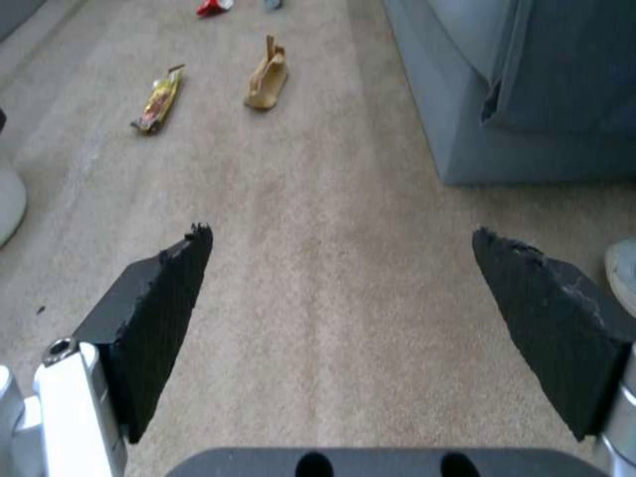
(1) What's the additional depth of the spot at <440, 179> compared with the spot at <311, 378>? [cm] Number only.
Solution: 18.3
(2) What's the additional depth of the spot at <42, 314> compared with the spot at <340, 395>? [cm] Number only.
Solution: 8.1
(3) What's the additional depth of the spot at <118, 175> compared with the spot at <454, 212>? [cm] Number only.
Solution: 9.7
